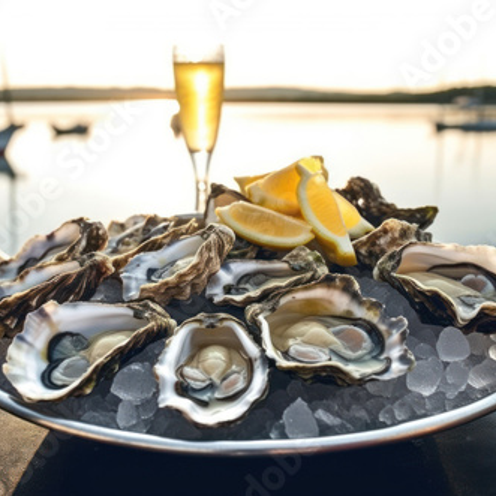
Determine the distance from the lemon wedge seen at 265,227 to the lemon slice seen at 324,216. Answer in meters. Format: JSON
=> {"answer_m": 0.038}
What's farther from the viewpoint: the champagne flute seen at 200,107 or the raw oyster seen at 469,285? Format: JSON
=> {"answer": "champagne flute"}
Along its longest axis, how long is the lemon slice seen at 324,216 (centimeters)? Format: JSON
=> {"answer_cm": 7.3}
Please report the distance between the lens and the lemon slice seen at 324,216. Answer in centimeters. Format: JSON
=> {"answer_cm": 54.2}
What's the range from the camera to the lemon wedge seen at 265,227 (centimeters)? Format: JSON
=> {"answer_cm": 54.8}
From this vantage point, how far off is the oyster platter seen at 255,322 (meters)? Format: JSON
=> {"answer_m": 0.450}
